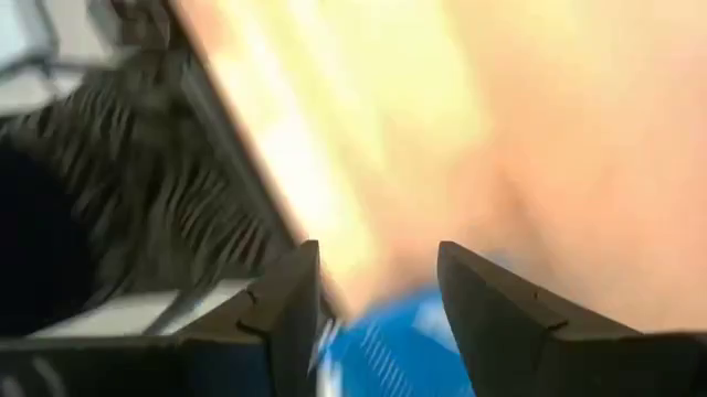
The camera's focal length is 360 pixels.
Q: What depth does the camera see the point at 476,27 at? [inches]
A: about 8.5 inches
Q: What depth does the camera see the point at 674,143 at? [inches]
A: about 7.6 inches
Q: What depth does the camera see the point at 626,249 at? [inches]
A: about 8.6 inches
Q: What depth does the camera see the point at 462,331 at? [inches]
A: about 3.8 inches
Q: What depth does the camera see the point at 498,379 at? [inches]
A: about 3.0 inches
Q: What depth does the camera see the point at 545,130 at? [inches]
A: about 8.6 inches
